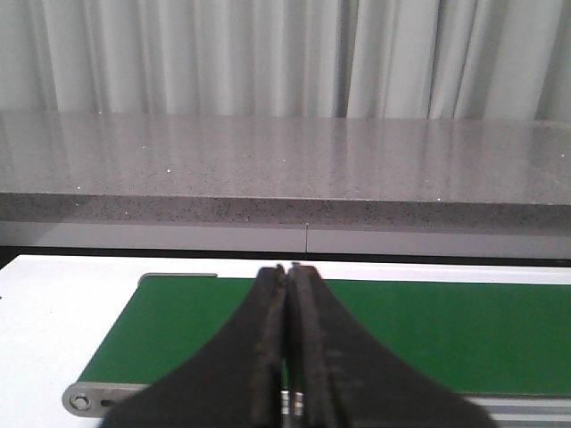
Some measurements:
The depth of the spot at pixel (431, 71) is 114 cm.
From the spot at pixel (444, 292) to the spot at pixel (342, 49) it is 85 cm.
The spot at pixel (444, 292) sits 42 cm from the camera.
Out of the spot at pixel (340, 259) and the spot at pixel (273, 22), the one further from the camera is the spot at pixel (273, 22).
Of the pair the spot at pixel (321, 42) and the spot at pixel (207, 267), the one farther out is the spot at pixel (321, 42).
